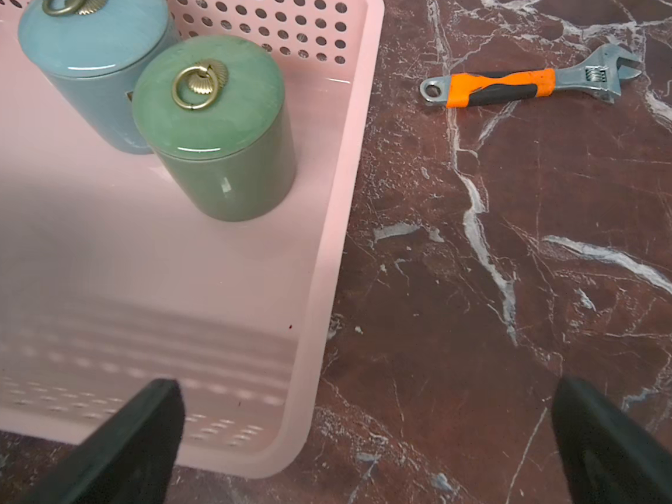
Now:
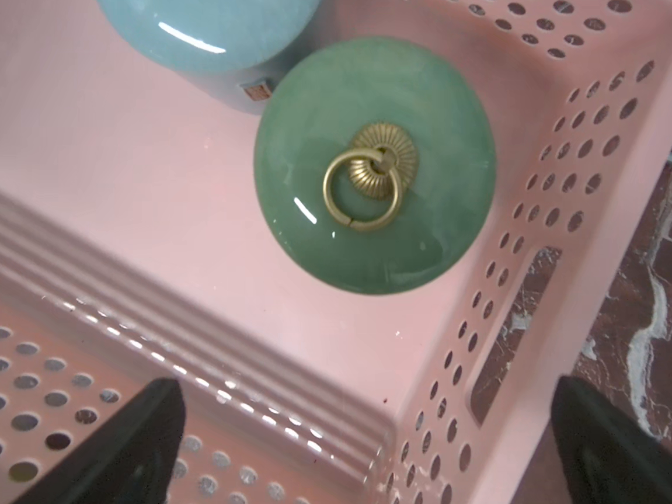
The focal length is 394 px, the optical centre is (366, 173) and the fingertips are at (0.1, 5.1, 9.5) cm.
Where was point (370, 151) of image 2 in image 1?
[196, 66]
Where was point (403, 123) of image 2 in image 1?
[216, 58]
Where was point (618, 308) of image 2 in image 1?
[446, 202]
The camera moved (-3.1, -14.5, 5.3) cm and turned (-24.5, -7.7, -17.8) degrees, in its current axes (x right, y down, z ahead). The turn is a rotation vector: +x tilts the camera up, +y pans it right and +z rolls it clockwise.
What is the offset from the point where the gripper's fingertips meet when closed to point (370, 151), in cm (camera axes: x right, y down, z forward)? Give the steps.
In image 1: (196, 66)
Lens distortion: small
Without the rotation = (196, 66) rotated by (24.5, 7.7, 17.8) degrees = (297, -195)
Disparity in y = -195 - 151 = -346 px
Pixels from centre = -195 - 173 = -368 px
Depth = (focal length × move down - pixels from centre × move ahead) / disparity = (394 × (-14.5) - (-368) × 5.3) / (-346) = (-5713 - (-1950.4)) / (-346) = -3762.6 / (-346) = 10.9 cm
Right of the camera = (x - centre x) × depth / focal length = (370 - 366) × 10.9 / 394 = 0.1 cm
Down from the camera = (y - centre y) × depth / focal length = (151 - 173) × 10.9 / 394 = -0.6 cm
Offset = (right, down, depth) - fingertips = (0.1, -0.6, 10.9) - (0.1, 5.1, 9.5) = (0.0, -5.7, 1.4) cm
Between the fingers? no
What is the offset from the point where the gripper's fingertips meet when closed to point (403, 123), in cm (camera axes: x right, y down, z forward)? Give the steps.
In image 1: (216, 58)
Lens distortion: small
Without the rotation = (216, 58) rotated by (24.5, 7.7, 17.8) degrees = (322, -201)
Disparity in y = -201 - 123 = -324 px
Pixels from centre = -201 - 173 = -374 px
Depth = (focal length × move down - pixels from centre × move ahead) / disparity = (394 × (-14.5) - (-374) × 5.3) / (-324) = (-5713 - (-1982.2)) / (-324) = -3730.8 / (-324) = 11.5 cm
Right of the camera = (x - centre x) × depth / focal length = (403 - 366) × 11.5 / 394 = 1.1 cm
Down from the camera = (y - centre y) × depth / focal length = (123 - 173) × 11.5 / 394 = -1.5 cm
Offset = (right, down, depth) - fingertips = (1.1, -1.5, 11.5) - (0.1, 5.1, 9.5) = (1.0, -6.6, 2.0) cm
Between the fingers? no
